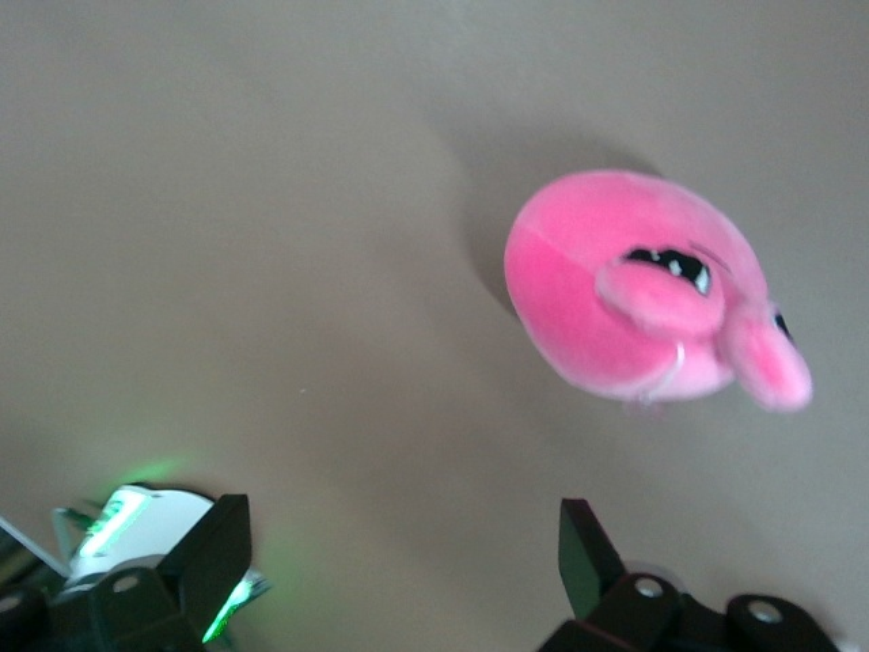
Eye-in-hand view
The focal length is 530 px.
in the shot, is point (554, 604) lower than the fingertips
Yes
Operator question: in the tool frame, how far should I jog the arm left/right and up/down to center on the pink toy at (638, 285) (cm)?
11.1 centimeters to the right and 7.6 centimeters up
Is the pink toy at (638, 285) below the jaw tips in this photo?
No
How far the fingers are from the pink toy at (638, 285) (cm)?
Approximately 17.2 centimeters
